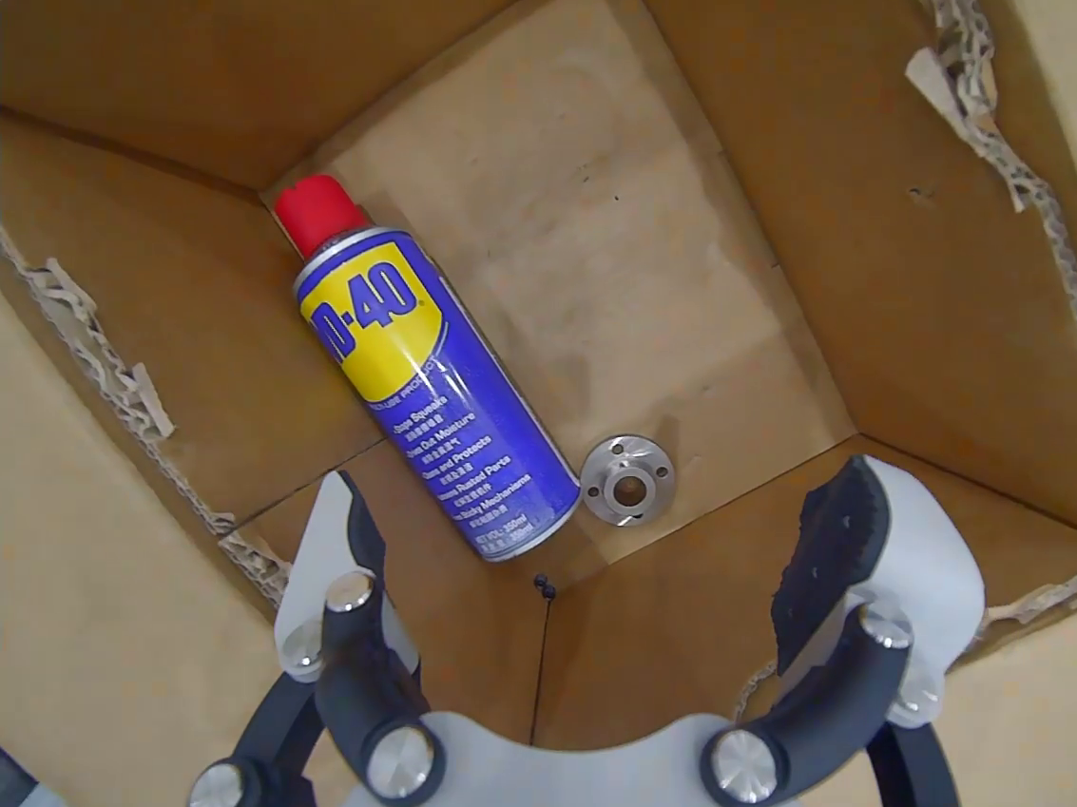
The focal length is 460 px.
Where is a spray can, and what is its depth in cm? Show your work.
Pixel: (377, 302)
Opposite edges: (294, 186), (545, 538)
Apparent size = √((545 − 294)² + (538 − 186)²) = 432 px
Physical size ≈ 18.8 cm
Depth = focal length × physical size / apparent size = 460 × 18.8 / 432 = 20.0 cm
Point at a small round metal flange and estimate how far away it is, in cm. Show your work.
Pixel: (627, 477)
Opposite edges: (627, 435), (627, 526)
Apparent size = 526 − 435 = 91 px
Physical size ≈ 5.4 cm
Depth = focal length × physical size / apparent size = 460 × 5.4 / 91 = 27.3 cm
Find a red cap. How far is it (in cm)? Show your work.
Pixel: (315, 208)
Opposite edges: (285, 230), (348, 194)
Apparent size = √((348 − 285)² + (230 − 194)²) = 73 px
Physical size ≈ 3.1 cm
Depth = focal length × physical size / apparent size = 460 × 3.1 / 73 = 19.5 cm
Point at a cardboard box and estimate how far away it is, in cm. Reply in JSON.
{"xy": [690, 195], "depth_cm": 22.8}
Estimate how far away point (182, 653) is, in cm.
12.6
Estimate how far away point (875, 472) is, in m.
0.088
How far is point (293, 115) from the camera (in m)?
0.190
